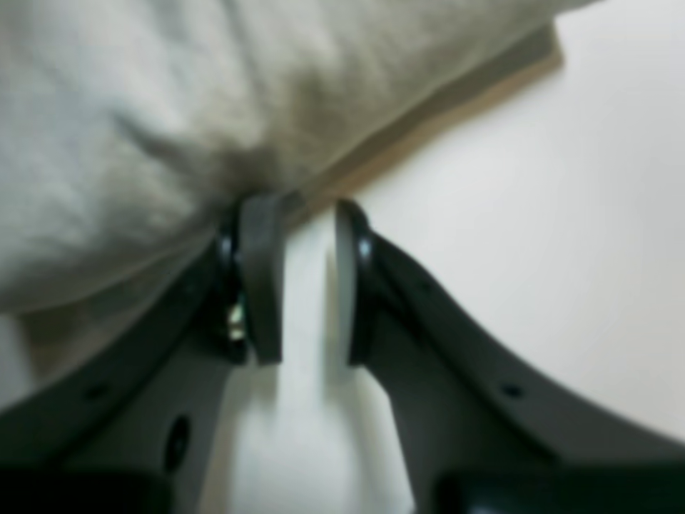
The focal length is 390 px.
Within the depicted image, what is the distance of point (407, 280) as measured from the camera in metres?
0.082

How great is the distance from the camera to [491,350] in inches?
2.57

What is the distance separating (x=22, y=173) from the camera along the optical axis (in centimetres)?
8.4

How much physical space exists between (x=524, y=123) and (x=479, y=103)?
0.014 m

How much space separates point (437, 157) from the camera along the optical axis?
12.3 centimetres

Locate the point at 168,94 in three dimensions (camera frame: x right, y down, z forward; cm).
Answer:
(-3.8, -3.5, 8.2)

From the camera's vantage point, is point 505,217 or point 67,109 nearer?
point 67,109

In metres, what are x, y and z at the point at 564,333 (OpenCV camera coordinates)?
(0.067, 0.023, 0.125)

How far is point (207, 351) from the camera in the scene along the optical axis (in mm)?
79

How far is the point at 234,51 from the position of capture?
0.081 metres

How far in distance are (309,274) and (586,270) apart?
0.275ft

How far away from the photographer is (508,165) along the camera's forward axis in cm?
12.2

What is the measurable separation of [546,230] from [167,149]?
0.355ft

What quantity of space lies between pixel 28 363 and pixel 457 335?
162 millimetres

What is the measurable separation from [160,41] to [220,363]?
2.87 inches

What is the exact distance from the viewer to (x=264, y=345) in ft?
0.295

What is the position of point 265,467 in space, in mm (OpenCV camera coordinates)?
(-28, 75, 137)

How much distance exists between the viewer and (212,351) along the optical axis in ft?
0.268

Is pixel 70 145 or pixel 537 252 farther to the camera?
pixel 537 252

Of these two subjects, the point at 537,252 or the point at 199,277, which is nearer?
the point at 199,277
